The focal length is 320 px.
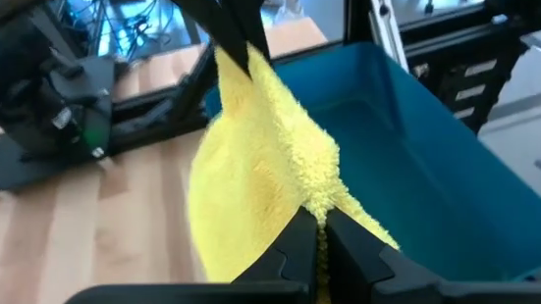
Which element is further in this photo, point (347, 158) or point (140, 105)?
point (140, 105)

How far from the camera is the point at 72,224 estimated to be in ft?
1.056

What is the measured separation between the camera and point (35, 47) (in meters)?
0.337

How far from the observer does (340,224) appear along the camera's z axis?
87 millimetres

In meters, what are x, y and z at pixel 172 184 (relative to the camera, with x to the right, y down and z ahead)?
(-0.103, 0.035, 0.339)

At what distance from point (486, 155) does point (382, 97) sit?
0.461ft

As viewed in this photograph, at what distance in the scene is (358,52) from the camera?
1.214ft

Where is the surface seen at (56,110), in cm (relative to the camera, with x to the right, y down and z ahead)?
(-23.2, -4.5, 35.9)

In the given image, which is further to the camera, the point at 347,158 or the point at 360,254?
the point at 347,158

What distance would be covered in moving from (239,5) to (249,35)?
1.6cm

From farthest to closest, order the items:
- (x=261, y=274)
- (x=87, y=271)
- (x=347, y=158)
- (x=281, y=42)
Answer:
1. (x=281, y=42)
2. (x=347, y=158)
3. (x=87, y=271)
4. (x=261, y=274)

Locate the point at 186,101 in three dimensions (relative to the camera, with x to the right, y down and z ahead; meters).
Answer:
(-0.093, -0.056, 0.361)

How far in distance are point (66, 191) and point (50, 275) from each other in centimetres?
9.4

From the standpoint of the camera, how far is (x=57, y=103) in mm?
360

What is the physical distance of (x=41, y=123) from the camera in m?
0.351

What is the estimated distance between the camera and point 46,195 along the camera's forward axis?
13.78 inches

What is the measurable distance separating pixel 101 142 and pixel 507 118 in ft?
5.074

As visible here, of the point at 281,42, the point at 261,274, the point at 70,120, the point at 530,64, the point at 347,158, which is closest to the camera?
the point at 261,274

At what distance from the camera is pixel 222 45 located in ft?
0.578

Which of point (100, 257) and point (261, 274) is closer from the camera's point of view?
point (261, 274)

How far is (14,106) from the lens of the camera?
32.6 cm

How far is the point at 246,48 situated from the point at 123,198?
0.772 ft

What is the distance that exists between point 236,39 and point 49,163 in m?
0.293
